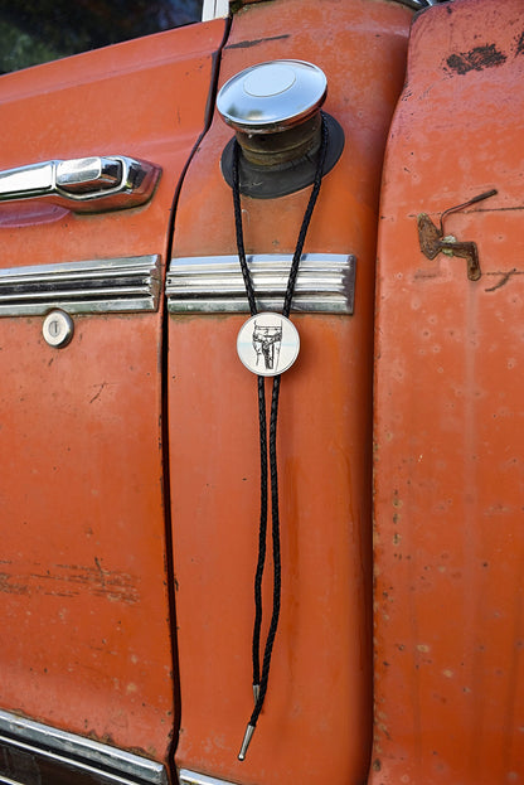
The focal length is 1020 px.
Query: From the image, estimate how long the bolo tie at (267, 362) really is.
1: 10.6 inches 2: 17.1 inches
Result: 2
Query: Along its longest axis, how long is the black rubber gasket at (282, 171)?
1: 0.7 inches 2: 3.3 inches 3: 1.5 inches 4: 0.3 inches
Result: 2
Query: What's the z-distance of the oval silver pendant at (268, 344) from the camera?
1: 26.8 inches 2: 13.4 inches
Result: 1
